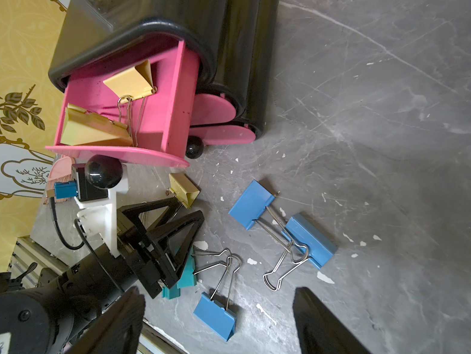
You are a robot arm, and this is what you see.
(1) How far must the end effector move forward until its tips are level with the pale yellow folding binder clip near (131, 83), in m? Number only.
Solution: 0.139
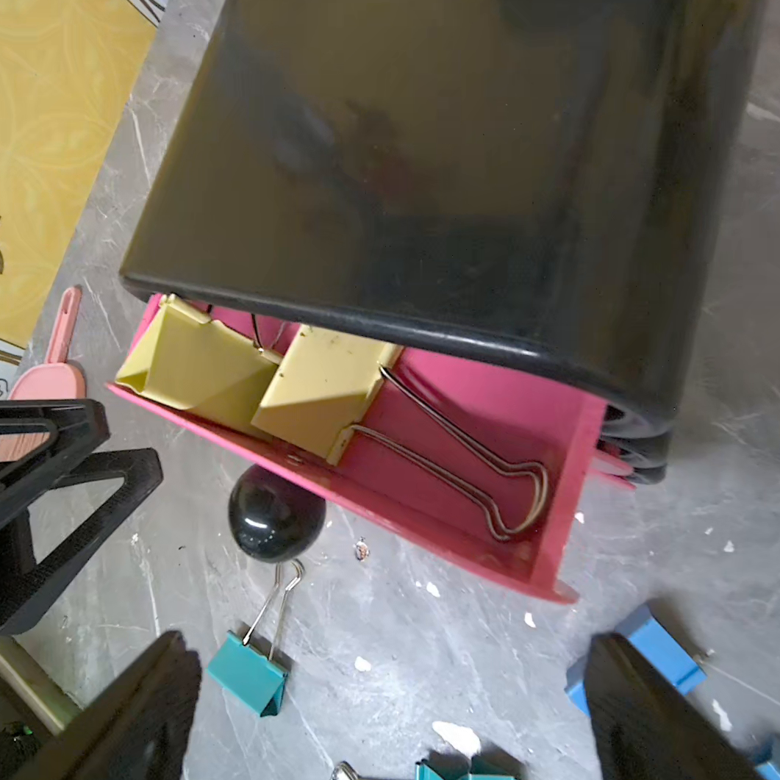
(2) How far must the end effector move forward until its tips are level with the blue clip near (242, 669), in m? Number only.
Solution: 0.138
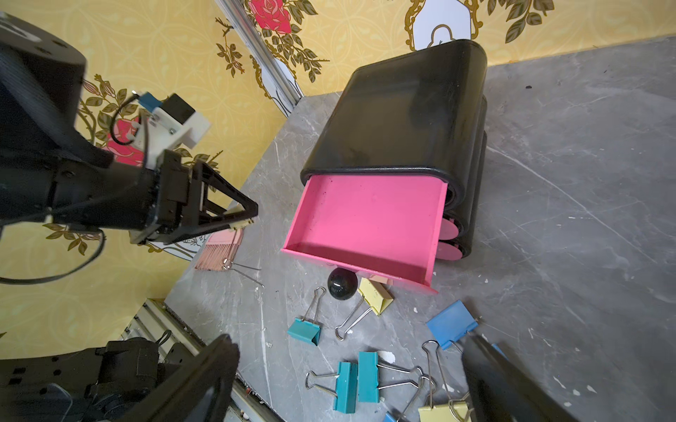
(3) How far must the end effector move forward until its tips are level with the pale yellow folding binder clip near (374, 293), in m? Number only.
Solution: 0.195
